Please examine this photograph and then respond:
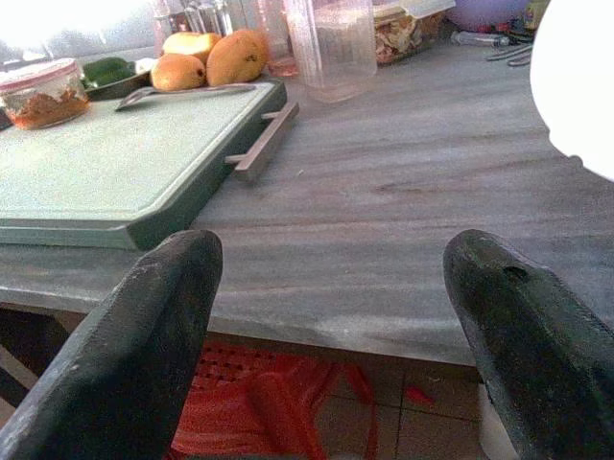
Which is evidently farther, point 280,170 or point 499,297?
point 280,170

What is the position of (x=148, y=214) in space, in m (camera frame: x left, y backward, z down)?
(0.102, -0.251, -0.009)

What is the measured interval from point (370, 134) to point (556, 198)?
157mm

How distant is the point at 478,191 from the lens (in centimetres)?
23.8

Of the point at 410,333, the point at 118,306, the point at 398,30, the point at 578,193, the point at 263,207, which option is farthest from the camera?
the point at 398,30

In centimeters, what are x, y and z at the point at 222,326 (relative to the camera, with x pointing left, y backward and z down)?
(4.3, -20.0, 5.0)

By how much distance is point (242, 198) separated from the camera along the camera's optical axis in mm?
286

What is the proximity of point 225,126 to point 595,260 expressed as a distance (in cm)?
29.5

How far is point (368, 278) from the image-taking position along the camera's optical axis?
199 mm

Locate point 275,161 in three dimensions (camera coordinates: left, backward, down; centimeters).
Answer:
(2.6, -32.6, -5.6)

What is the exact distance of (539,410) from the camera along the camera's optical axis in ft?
0.208

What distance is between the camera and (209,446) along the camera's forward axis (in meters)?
0.490

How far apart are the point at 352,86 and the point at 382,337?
312mm

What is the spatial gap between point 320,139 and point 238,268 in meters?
0.166

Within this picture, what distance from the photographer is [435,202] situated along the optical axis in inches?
9.38

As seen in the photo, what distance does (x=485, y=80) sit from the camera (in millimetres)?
380

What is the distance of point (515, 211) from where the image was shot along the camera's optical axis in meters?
0.217

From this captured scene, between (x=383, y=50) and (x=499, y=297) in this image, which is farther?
(x=383, y=50)

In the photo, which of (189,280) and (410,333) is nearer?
(189,280)

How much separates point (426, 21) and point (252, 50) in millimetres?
226

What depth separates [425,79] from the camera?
16.52 inches

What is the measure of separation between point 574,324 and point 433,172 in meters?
0.216

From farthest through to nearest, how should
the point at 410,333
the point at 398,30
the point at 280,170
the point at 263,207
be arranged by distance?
the point at 398,30 → the point at 280,170 → the point at 263,207 → the point at 410,333
